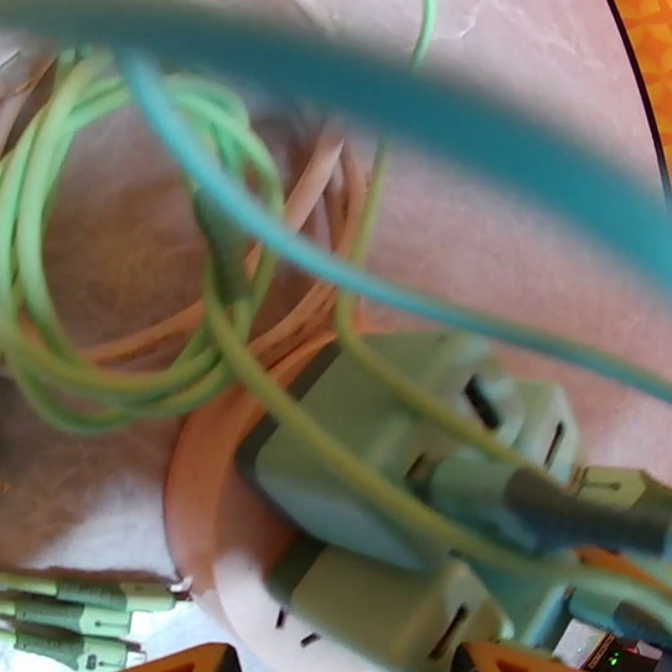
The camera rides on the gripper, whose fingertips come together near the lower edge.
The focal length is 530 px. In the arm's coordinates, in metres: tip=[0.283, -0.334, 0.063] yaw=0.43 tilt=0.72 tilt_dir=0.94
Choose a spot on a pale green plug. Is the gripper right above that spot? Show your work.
Pale green plug: at (381, 609)
Where the gripper would land: (248, 582)
Error right in the picture ~ 0.013 m
Error up in the picture ~ 0.003 m
Picture right, in the arm's axes = (cos(yaw), sin(yaw)) = (cos(0.43), sin(0.43)) = (0.909, 0.417)
Picture up, in the arm's axes = (-sin(yaw), cos(yaw)) = (-0.417, 0.909)
Move = error right * picture right + error up * picture up = 0.013 * (0.909, 0.417) + 0.003 * (-0.417, 0.909) = (0.011, 0.008) m
Goal = tip + move = (0.283, -0.334) + (0.011, 0.008) = (0.294, -0.326) m
Length of the move = sqrt(0.011**2 + 0.008**2) = 0.014 m
Lined up (within 0.02 m)? 0.014 < 0.02, so yes
